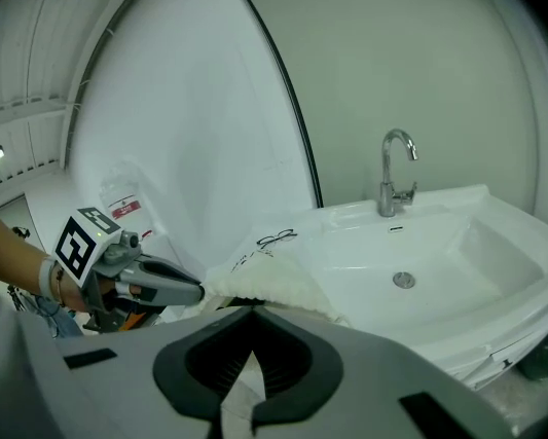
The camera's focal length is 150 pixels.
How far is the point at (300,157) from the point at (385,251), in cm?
41.6 centimetres
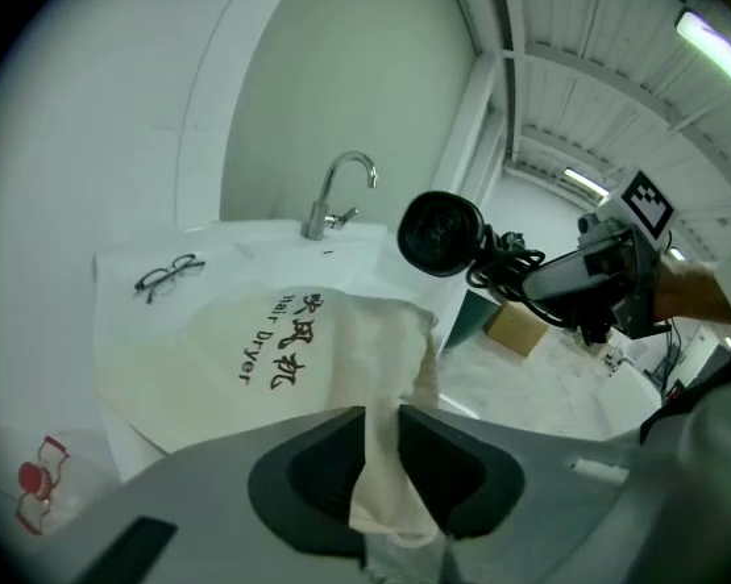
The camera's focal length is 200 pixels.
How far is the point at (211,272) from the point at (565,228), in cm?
522.3 centimetres
